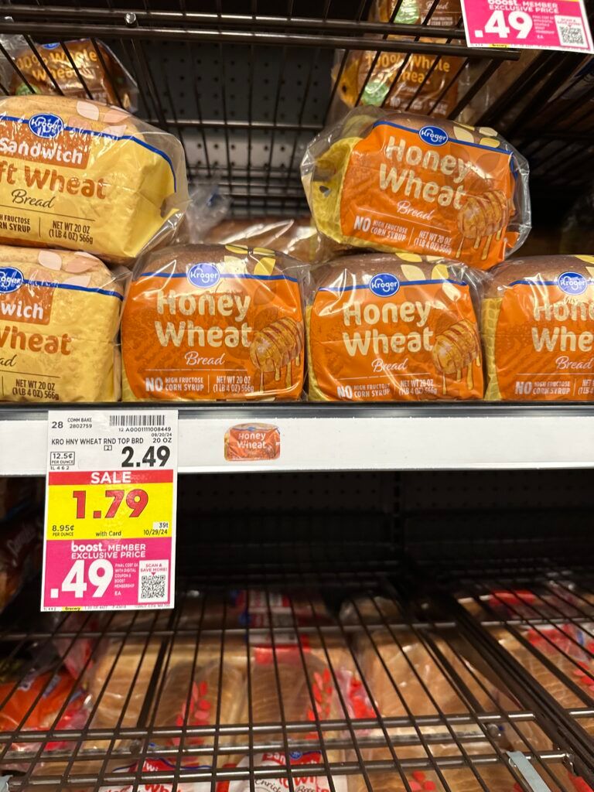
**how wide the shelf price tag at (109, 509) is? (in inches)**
approximately 2.9 in

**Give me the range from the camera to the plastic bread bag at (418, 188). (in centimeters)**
approximately 45.2 cm

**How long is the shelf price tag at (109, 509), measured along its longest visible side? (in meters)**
approximately 0.114 m

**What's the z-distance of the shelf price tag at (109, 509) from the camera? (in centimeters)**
approximately 37.7 cm

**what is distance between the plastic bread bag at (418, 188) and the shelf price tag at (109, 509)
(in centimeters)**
approximately 29.1 cm

